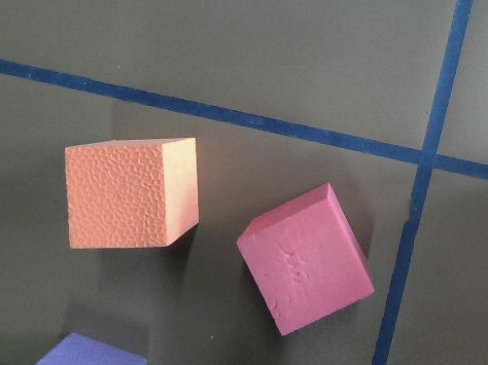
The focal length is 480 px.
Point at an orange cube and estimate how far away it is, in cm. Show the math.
Position in the image: (131, 188)
Edge pixels: (68, 196), (197, 190)
Apparent size = √((197 − 68)² + (196 − 190)²) = 129 px
Actual size ≈ 8.0 cm
Distance = focal length × actual size ÷ apparent size = 480 × 8.0 ÷ 129 = 29.8 cm
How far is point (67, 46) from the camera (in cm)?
33.7
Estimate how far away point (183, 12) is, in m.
0.330
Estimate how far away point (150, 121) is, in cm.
33.6
